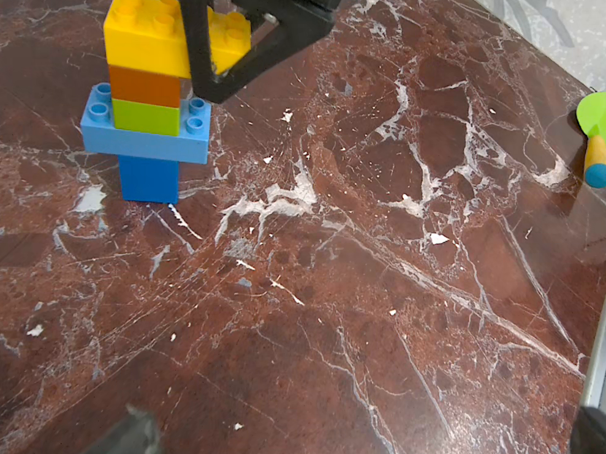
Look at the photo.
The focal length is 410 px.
<question>What's the camera's distance to the orange brick at (144, 85)? Use a full sentence.</question>
<answer>The scene depth at the orange brick at (144, 85) is 21.5 cm.</answer>
<question>How far is the point at (43, 349) from me, looking through this camera? Use a full sentence.</question>
<answer>Judging by eye, the point at (43, 349) is 23.7 cm from the camera.</answer>
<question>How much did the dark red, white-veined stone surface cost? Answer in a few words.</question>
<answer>Can't tell from the photo</answer>
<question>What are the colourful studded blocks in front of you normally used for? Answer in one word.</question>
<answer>Building</answer>
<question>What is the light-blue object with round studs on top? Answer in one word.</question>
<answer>Brick</answer>
<question>Does the long yellow brick at (144, 36) fall at a range of less than 30 cm from the camera? Answer yes or no.</question>
<answer>yes</answer>
<question>From where the camera stands, is the long light-blue bar at (144, 146) or the point at (550, 353) closer? Use a full sentence.</question>
<answer>Between the long light-blue bar at (144, 146) and the point at (550, 353), the one closer to the camera is the long light-blue bar at (144, 146).</answer>
